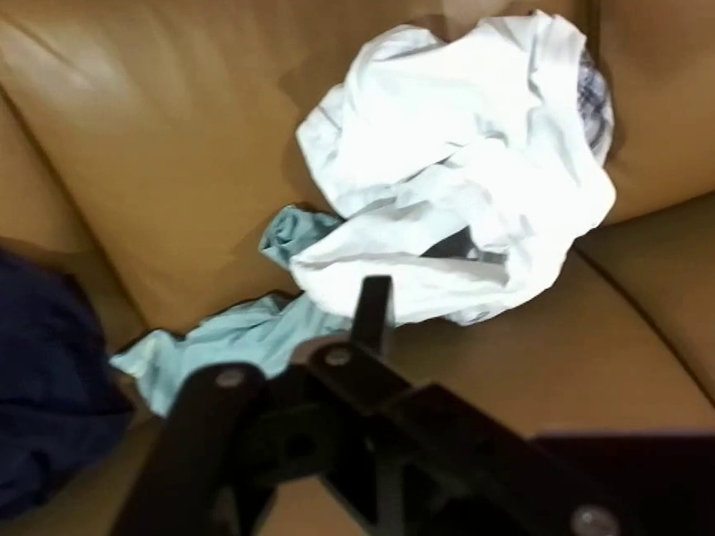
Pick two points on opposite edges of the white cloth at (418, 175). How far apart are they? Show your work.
Actual span ≈ 26.4 cm
Opposite edges: (319, 186), (595, 158)
Apparent span = √((595 - 319)² + (186 - 158)²) = 277 px
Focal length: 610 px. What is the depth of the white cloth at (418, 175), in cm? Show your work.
Distance from the camera = focal length × actual span / apparent span = 610 × 26.4 / 277 = 58.1 cm
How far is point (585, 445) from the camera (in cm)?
9.5
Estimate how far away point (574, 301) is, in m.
0.794
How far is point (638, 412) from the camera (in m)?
0.664
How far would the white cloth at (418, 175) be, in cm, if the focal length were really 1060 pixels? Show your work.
Distance from the camera = focal length × actual span / apparent span = 1060 × 26.4 / 277 = 101.0 cm
